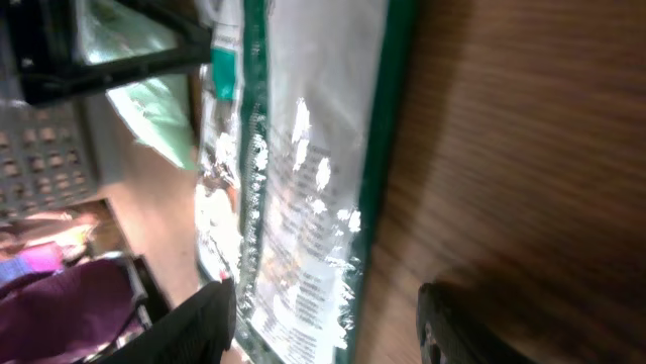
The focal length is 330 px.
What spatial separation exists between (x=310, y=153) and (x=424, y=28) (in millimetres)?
46

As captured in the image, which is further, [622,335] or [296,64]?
[296,64]

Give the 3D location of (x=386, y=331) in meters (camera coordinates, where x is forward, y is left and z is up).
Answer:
(0.115, -0.023, -0.053)

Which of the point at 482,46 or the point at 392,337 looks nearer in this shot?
the point at 482,46

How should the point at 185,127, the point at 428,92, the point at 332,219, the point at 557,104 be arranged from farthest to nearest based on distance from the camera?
the point at 185,127 > the point at 332,219 > the point at 428,92 > the point at 557,104

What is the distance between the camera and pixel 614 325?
2.50 inches

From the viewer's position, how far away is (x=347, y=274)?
110 mm

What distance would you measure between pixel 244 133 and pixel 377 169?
0.06 metres

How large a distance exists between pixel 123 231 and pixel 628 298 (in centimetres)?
77.8

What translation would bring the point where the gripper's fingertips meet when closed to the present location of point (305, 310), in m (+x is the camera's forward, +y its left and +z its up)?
(0.035, 0.006, -0.017)

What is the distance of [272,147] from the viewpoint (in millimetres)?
120

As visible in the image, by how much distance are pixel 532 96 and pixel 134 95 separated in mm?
192

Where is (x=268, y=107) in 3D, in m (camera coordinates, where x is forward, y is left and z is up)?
(0.115, 0.018, 0.026)

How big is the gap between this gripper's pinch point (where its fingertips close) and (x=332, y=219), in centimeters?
2.4

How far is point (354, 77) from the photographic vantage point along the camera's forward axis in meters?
0.08

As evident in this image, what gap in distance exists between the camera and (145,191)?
0.40 metres

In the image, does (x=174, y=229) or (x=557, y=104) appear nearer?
(x=557, y=104)

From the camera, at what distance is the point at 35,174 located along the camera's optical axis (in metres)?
0.45

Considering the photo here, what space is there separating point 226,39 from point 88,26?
0.10 meters

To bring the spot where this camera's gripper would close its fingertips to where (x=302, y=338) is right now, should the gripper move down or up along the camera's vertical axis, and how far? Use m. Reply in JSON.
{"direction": "down", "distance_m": 0.032}

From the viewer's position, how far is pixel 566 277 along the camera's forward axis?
68mm

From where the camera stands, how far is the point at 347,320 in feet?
0.39

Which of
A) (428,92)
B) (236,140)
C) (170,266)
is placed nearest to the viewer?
(428,92)

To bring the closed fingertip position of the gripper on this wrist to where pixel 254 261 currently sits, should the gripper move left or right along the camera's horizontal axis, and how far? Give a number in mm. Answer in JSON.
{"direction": "left", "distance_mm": 31}

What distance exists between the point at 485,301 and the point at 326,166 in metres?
0.06

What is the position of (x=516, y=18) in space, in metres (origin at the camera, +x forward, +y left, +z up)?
(0.065, -0.039, 0.032)

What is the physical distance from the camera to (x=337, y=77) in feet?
0.28
